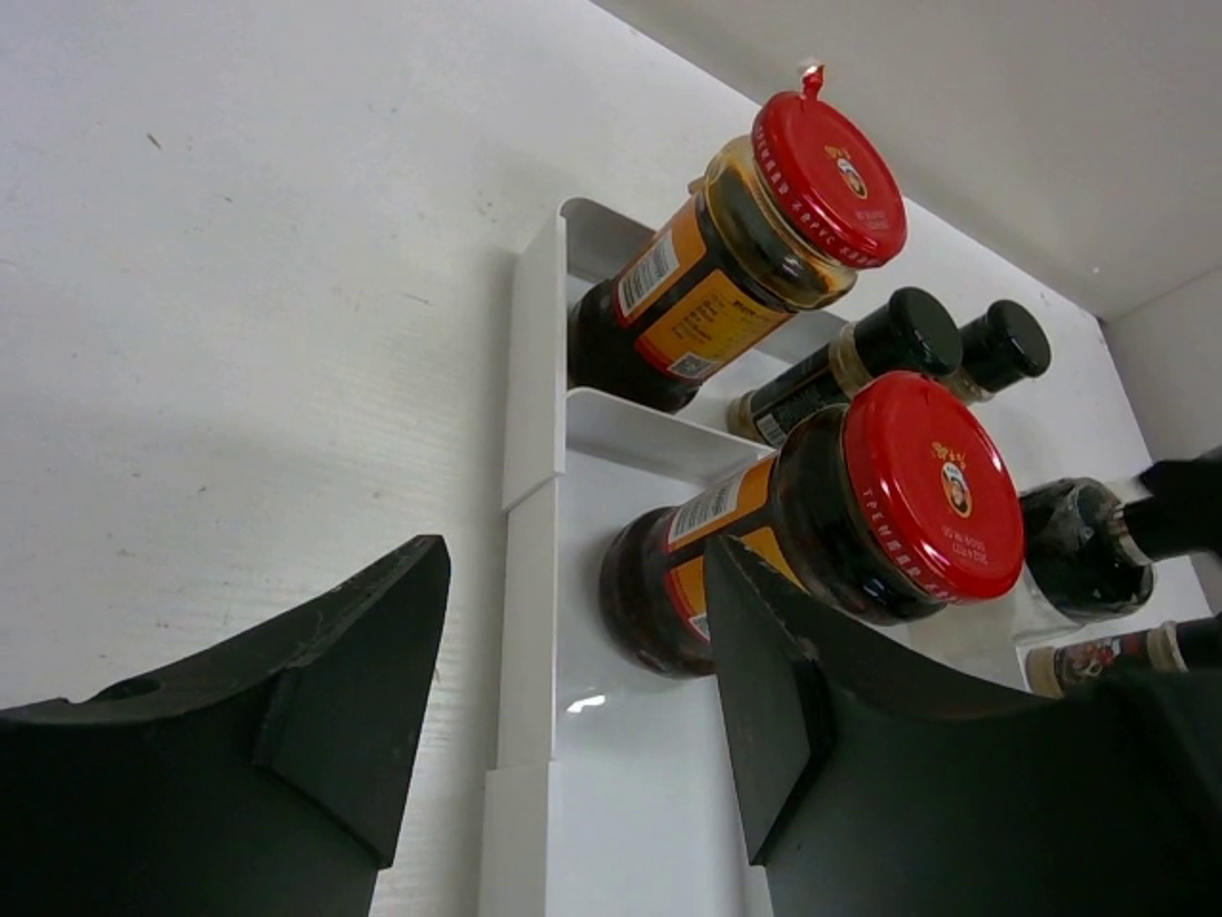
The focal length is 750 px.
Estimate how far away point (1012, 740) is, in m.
0.042
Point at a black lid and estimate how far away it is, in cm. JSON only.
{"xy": [1007, 348], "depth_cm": 34.2}
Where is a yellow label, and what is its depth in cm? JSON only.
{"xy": [715, 323], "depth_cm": 27.1}
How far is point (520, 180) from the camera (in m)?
0.362
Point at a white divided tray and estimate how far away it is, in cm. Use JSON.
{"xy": [608, 803], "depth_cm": 25.7}
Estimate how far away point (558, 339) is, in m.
0.275
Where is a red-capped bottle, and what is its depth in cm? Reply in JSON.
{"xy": [884, 507], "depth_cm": 18.3}
